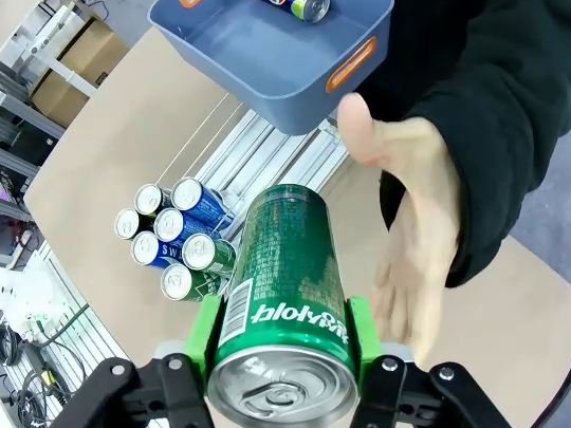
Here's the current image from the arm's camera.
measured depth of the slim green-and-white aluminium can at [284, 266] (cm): 14
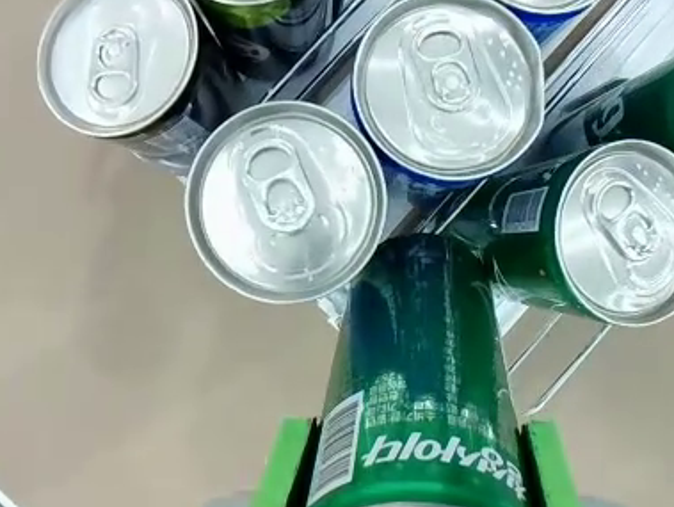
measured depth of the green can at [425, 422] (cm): 12
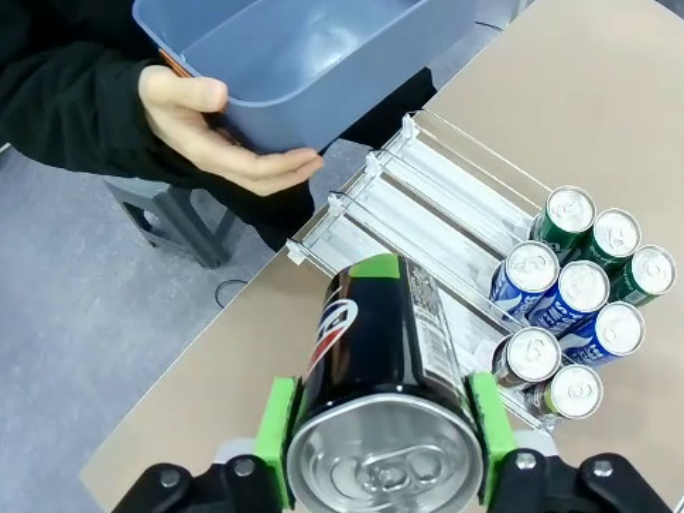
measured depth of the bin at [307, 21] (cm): 46
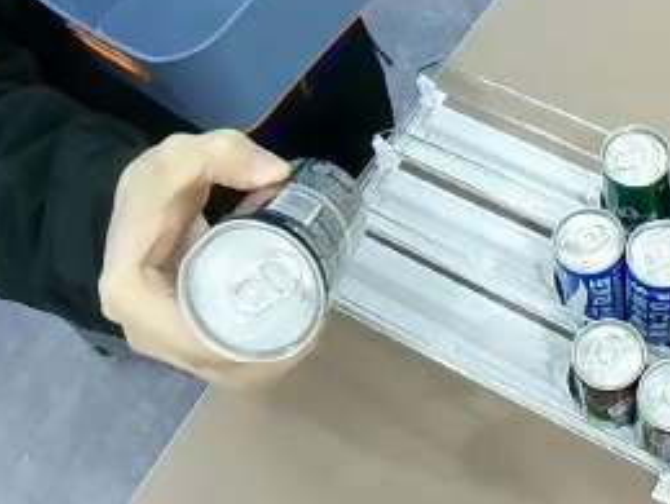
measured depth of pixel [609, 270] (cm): 62
